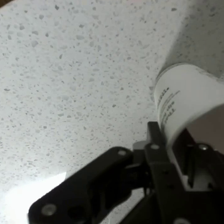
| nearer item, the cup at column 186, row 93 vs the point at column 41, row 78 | cup at column 186, row 93 |
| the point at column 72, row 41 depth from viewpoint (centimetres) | 18.9 |
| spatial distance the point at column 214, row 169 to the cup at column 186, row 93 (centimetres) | 5.7 |
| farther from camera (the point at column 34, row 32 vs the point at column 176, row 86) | point at column 34, row 32 |
